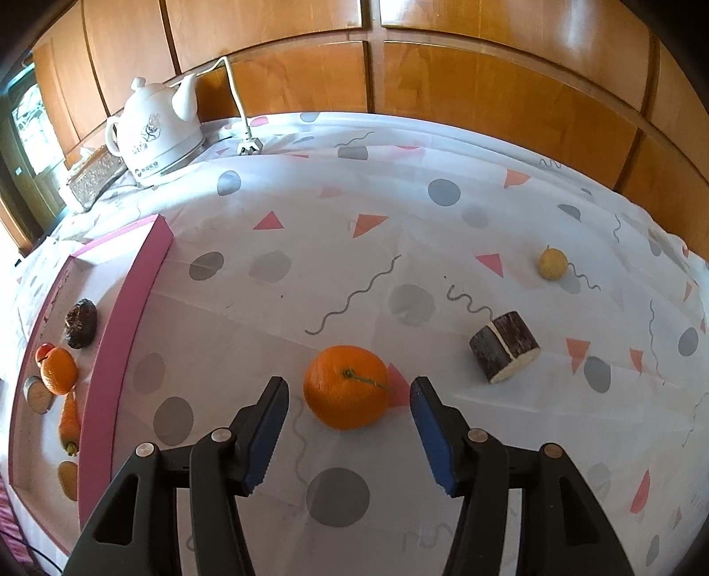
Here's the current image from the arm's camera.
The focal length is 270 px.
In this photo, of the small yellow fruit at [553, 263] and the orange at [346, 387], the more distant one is the small yellow fruit.
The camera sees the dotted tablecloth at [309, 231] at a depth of 211 millimetres.
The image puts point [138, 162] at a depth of 291 millimetres.
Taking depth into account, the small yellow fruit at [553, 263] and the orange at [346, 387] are 183 millimetres apart.
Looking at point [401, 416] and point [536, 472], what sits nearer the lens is point [536, 472].
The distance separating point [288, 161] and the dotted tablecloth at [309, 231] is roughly 96 millimetres.
